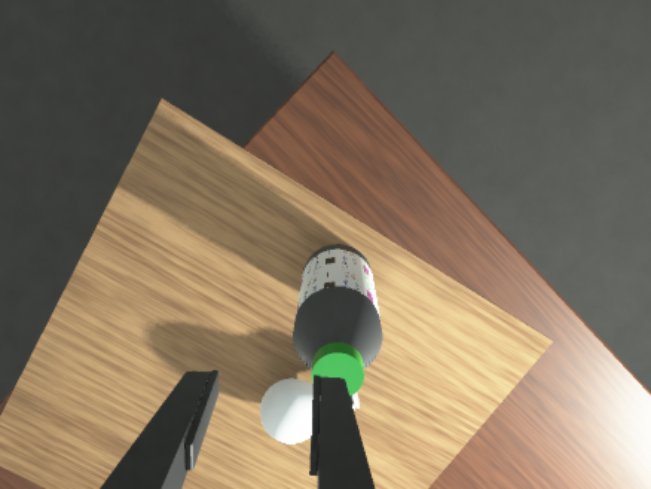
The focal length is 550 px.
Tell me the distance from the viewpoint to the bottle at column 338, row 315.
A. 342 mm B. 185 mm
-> A. 342 mm
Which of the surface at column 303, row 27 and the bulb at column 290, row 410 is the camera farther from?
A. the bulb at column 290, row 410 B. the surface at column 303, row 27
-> B. the surface at column 303, row 27
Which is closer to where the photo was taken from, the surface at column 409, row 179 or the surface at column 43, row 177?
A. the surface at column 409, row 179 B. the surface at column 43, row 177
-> A. the surface at column 409, row 179
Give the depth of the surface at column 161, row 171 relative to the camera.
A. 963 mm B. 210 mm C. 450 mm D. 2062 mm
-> C. 450 mm
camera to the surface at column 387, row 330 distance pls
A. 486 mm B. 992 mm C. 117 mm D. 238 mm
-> A. 486 mm
